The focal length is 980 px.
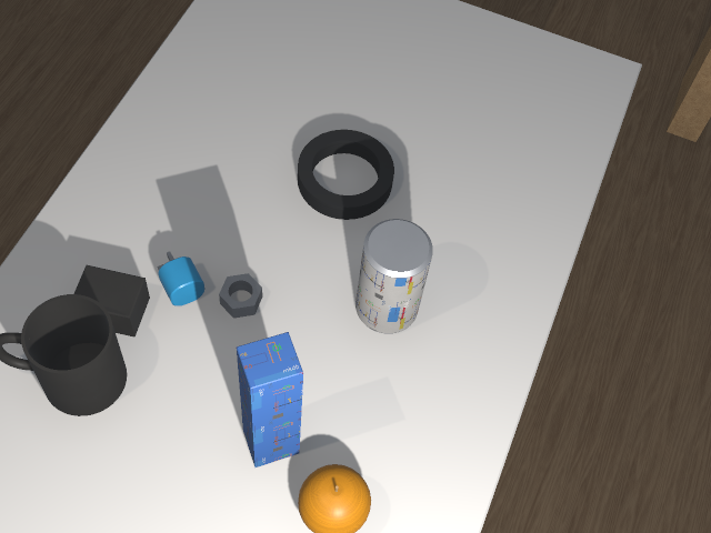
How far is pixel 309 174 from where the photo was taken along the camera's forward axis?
107.9cm

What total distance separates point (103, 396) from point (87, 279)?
12.2cm

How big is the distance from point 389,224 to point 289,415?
210 millimetres

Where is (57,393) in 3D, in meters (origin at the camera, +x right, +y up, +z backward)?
(-0.273, -0.116, -0.902)

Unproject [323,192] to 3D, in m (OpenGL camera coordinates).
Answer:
(-0.034, 0.081, -1.068)

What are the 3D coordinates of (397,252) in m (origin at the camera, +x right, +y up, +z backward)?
(0.039, 0.013, -0.918)

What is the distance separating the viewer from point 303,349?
995 millimetres

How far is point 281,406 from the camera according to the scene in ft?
2.704

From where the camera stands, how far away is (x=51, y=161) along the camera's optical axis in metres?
2.188

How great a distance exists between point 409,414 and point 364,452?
0.060m

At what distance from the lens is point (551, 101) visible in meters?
1.190

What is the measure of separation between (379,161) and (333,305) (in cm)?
18.1

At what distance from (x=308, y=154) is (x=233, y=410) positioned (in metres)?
0.305

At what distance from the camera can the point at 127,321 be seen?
961 mm

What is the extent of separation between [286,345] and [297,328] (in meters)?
0.216

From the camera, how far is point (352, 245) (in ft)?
3.489

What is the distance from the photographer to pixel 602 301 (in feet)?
6.880

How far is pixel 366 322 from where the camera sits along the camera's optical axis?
1004 mm
